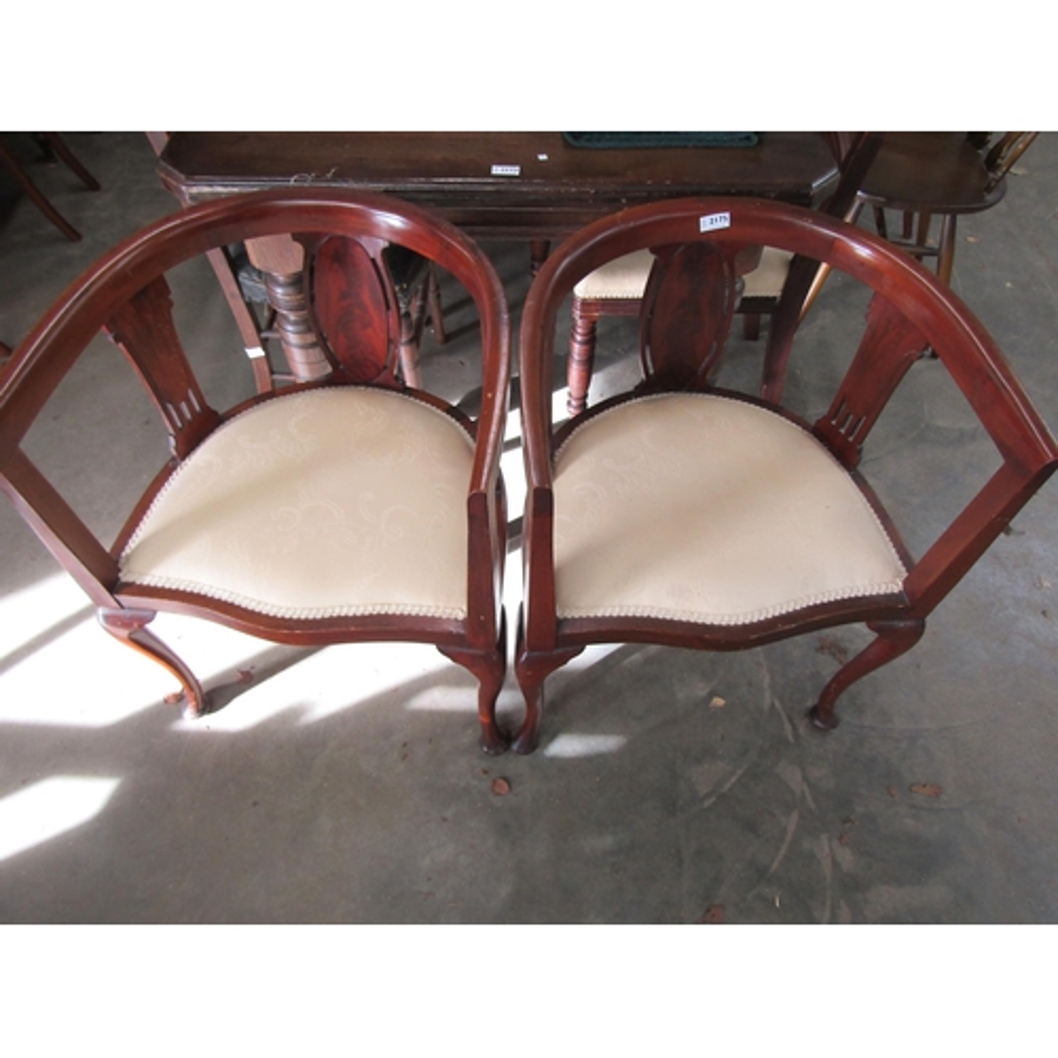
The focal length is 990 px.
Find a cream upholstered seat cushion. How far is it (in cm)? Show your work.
Location: (316, 511)
Endpoints: (134, 536), (468, 485)
Size in pixels = sqrt((468 - 134)^2 + (536 - 485)^2) = 338 px
Actual size ≈ 44.5 cm
Depth = focal length * actual size / size in pixels = 990 * 44.5 / 338 = 130.3 cm
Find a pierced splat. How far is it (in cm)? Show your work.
Location: (163, 365)
Endpoints: (134, 295), (195, 445)
Size in pixels = sqrt((195 - 134)^2 + (445 - 295)^2) = 162 px
Actual size ≈ 21.8 cm
Depth = focal length * actual size / size in pixels = 990 * 21.8 / 162 = 133.2 cm
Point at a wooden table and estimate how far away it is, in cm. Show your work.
Location: (496, 176)
Endpoints: (159, 170), (832, 183)
Size in pixels = sqrt((832 - 159)^2 + (183 - 170)^2) = 673 px
Actual size ≈ 97.6 cm
Depth = focal length * actual size / size in pixels = 990 * 97.6 / 673 = 143.6 cm
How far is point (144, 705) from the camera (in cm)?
161.8
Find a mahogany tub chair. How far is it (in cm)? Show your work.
Location: (739, 462)
Endpoints: (527, 563), (989, 339)
Size in pixels = sqrt((989 - 527)^2 + (563 - 339)^2) = 513 px
Actual size ≈ 67.4 cm
Depth = focal length * actual size / size in pixels = 990 * 67.4 / 513 = 130.1 cm
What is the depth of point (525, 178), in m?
1.418
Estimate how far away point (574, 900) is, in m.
1.455
